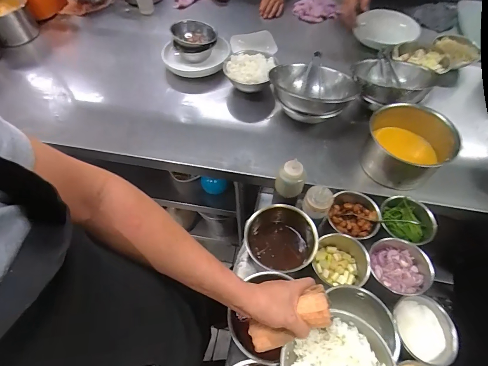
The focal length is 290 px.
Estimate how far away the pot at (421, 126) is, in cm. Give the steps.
Opposite edges: (364, 146), (461, 146)
Physical size ≈ 24.3 cm
Apparent size = 461 - 364 = 97 px
Depth = focal length * physical size / apparent size = 290 * 24.3 / 97 = 72.6 cm
